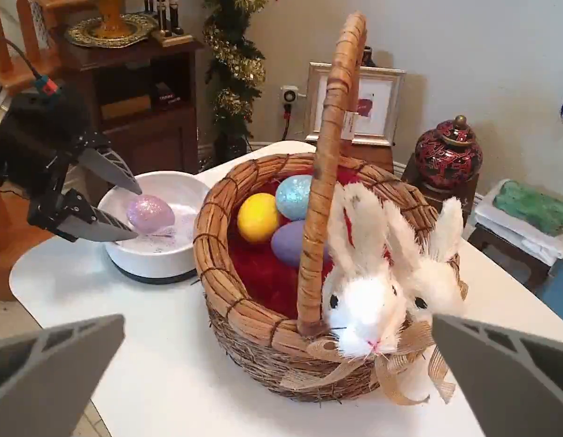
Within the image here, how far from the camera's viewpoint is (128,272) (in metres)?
0.487

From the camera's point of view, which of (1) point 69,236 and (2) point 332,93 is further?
(1) point 69,236

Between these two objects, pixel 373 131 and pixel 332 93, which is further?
pixel 373 131

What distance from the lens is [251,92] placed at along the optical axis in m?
1.497

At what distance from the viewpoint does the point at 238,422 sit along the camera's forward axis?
38.5 centimetres

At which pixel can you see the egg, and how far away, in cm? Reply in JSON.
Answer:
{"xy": [150, 213], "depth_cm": 49.2}

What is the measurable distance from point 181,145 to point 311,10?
656 millimetres

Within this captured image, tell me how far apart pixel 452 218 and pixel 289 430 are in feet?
0.728

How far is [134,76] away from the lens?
123.7cm

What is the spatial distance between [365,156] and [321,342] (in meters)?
1.284

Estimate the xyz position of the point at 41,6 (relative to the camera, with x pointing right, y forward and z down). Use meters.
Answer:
(-0.691, 1.214, -0.605)

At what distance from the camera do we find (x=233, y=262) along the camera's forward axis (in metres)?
0.387

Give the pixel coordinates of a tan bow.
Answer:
(394, 364)

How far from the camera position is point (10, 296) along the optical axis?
1345 mm

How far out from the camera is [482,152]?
56.92 inches

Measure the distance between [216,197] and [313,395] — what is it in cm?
19.0

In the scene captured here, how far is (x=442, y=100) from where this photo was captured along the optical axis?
1.570m

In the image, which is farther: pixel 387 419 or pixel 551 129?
pixel 551 129

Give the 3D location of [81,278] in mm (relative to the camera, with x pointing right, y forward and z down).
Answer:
(-216, 484, 65)
